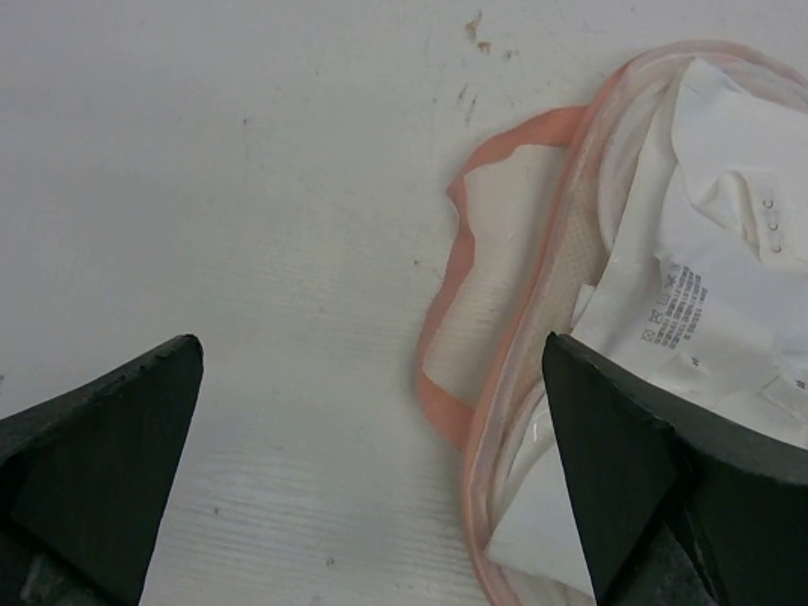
To keep clear of the pink strap at pixel (552, 129), should the operator jog the gripper to the right or left, as seen in the camera image?
Left.
If I pad the canvas so the pink strap at pixel (552, 129) ends up centred, which side needs no padding, left or right?
Left.
To centre the bag at pixel (535, 236) in the photo, should the bag at pixel (535, 236) be slid right or left, as seen from the camera?
Left.
